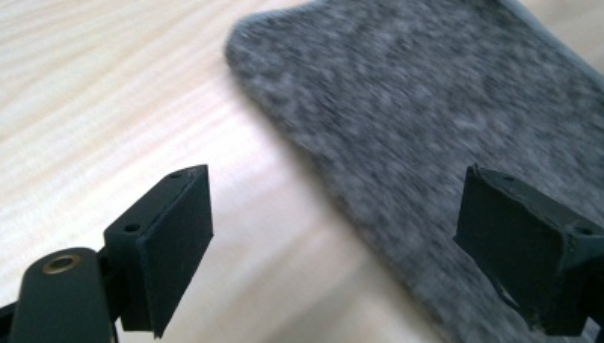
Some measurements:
Straight-line distance, the cloth seen at 455,100 to point 527,80? -> approx. 0.041 metres
depth of the cloth seen at 455,100 -> approx. 0.164 metres
Compared with point 186,18, is point 261,114 closer to the camera? -> yep
Give me the direct distance from point 186,18 to point 348,333. -> approx. 0.184 metres
Along the viewing direction, how far away is point 233,244? -> approx. 0.135 metres
